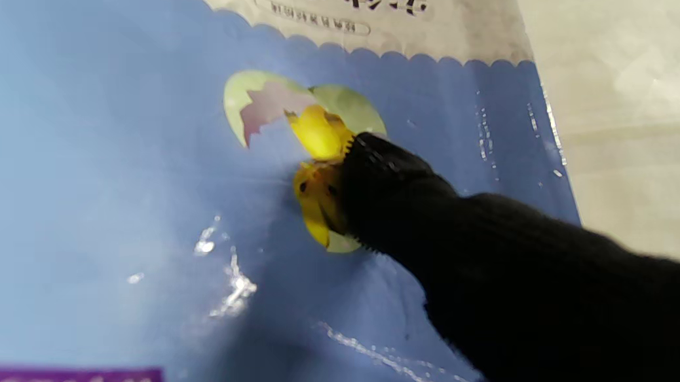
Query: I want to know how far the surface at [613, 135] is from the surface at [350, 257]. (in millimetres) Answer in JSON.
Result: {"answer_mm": 557}
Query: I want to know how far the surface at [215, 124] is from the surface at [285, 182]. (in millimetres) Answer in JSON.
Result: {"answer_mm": 25}
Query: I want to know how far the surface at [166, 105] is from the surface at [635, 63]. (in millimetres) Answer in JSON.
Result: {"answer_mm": 661}
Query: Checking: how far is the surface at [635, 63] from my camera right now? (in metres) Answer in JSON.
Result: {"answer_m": 0.513}
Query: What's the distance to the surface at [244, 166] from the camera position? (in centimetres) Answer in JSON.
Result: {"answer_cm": 10.0}
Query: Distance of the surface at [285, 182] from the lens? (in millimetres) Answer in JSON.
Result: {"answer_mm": 103}
